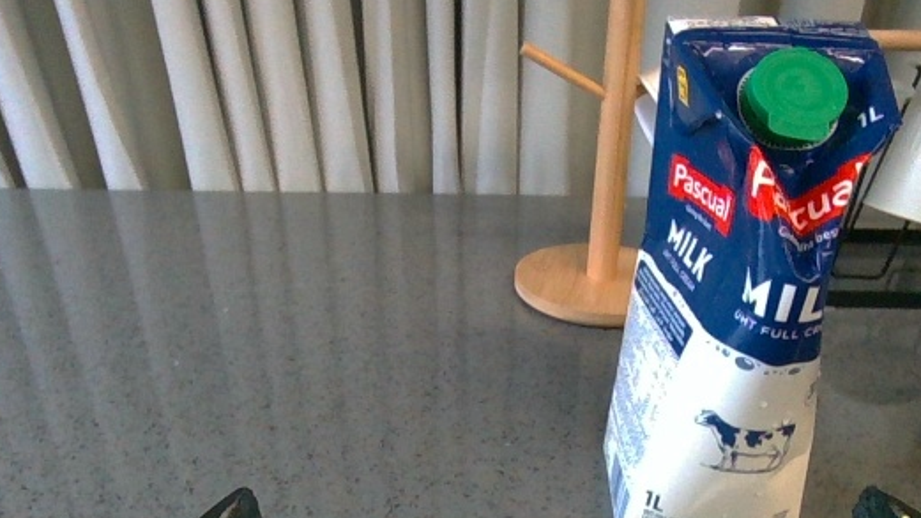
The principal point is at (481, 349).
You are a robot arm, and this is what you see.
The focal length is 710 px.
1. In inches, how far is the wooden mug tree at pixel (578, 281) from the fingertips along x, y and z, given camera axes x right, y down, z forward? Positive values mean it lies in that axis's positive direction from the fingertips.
(2.4, -2.8, 16.3)
